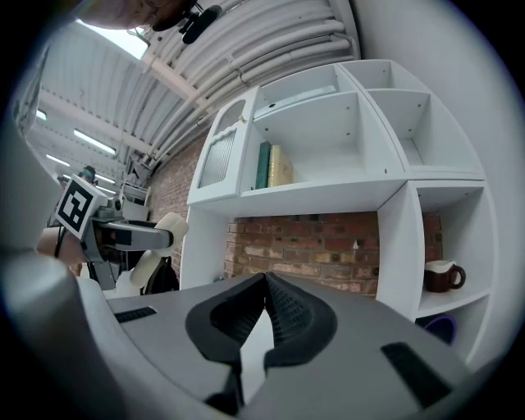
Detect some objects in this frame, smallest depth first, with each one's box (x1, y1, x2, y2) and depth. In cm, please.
green book: [255, 141, 272, 189], 44.2 cm
cream book: [267, 145, 293, 187], 45.2 cm
black backpack: [141, 257, 180, 294], 66.2 cm

